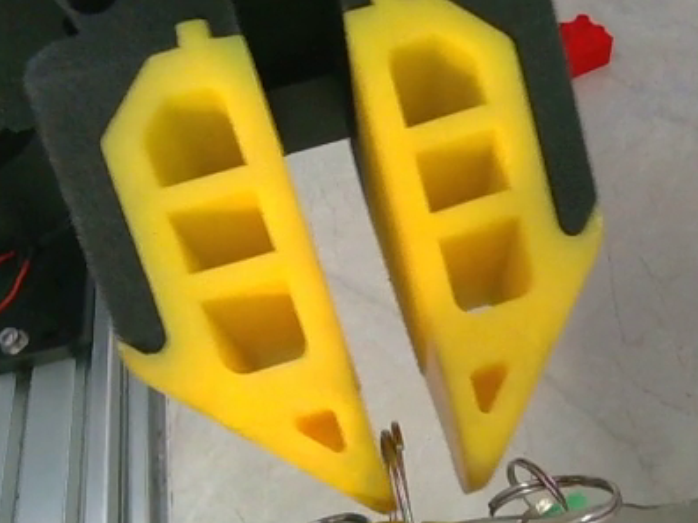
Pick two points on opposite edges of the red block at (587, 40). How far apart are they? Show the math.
Actual span ≈ 3.6 cm
Edges: (581, 14), (595, 69)
Apparent span = sqrt((595 - 581)^2 + (69 - 14)^2) = 57 px
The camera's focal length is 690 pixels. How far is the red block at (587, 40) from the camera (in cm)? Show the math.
Depth = focal length * actual span / apparent span = 690 * 3.6 / 57 = 43.6 cm
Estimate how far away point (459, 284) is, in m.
0.093
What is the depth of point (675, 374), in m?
0.314
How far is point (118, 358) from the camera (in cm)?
34.6
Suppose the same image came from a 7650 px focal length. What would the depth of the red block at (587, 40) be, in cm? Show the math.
Depth = focal length * actual span / apparent span = 7650 * 3.6 / 57 = 483.2 cm
